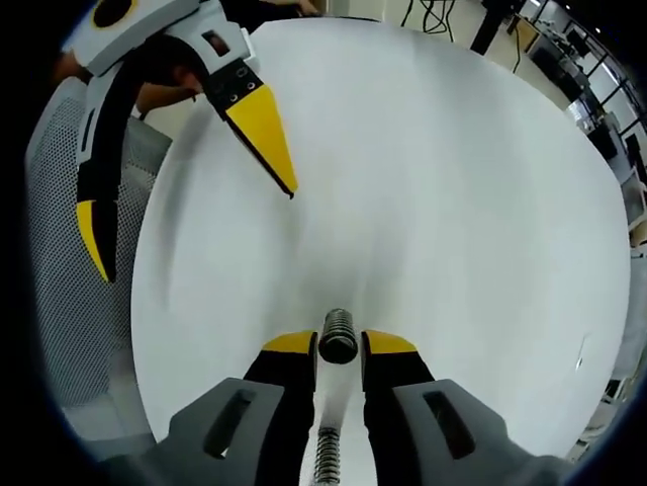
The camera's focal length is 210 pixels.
Compute the depth of pixel (170, 171) in camera coordinates. A rough figure will do.
16 cm
Compute the depth of pixel (261, 244) in camera coordinates. A rough figure will do.
14 cm
Compute the depth of pixel (183, 215) in camera coordinates. A rough figure will do.
15 cm
Compute the depth of pixel (384, 106) in camera coordinates. A rough figure will do.
16 cm
Compute the depth of pixel (425, 262) in camera coordinates. A rough figure will do.
14 cm
Compute the depth of pixel (340, 258) in camera coordinates. A rough figure will do.
14 cm
From the camera, how far is pixel (413, 336)? A rough figure will do.
13 cm
